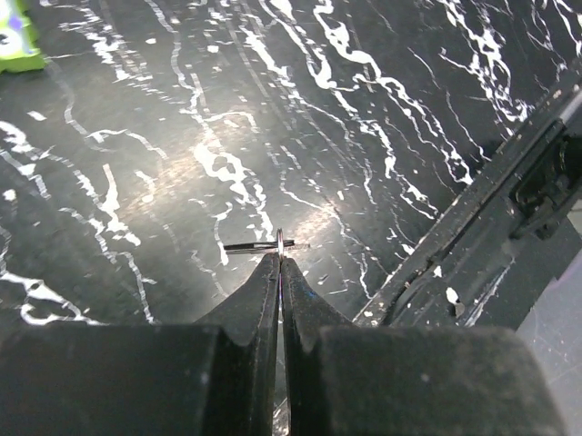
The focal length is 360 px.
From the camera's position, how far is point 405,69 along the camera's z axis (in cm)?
35.6

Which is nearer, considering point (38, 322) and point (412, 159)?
point (38, 322)

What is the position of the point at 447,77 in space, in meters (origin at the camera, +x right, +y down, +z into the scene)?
(0.172, -0.151, 0.372)

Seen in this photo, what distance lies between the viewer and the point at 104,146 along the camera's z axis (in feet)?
0.872

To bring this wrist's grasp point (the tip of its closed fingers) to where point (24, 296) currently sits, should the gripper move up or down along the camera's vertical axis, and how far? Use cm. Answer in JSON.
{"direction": "down", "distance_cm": 3.4}

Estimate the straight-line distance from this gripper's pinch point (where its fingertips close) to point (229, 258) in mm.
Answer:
147

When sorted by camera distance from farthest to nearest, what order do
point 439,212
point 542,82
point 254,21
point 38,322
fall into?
point 542,82 → point 439,212 → point 254,21 → point 38,322

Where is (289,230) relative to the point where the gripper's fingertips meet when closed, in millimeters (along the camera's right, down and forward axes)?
(6, -10, 157)

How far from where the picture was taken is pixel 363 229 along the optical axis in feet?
1.079

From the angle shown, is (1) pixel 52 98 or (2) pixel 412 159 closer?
(1) pixel 52 98

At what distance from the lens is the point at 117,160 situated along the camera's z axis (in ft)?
0.880

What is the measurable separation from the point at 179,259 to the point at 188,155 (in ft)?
0.271

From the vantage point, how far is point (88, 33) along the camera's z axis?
0.267m

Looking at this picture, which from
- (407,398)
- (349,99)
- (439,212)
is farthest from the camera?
(439,212)

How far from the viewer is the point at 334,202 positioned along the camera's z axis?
32.2 centimetres

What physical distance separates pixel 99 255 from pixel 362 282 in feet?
0.719

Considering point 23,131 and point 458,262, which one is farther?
point 458,262

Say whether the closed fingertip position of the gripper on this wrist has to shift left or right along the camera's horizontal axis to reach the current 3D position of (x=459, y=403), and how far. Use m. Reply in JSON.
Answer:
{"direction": "right", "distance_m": 0.017}

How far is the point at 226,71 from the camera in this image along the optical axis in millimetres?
299

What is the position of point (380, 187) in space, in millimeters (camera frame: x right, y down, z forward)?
(91, -32, 338)

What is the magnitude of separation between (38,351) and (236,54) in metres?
0.312

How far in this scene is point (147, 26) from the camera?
281mm

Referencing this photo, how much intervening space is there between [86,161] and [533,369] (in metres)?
0.291

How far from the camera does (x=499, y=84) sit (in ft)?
1.294

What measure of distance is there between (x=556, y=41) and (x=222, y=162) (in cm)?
44.0

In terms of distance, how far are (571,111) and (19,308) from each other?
1.962 feet

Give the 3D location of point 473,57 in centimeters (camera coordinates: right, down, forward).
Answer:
(20.7, -17.9, 38.5)
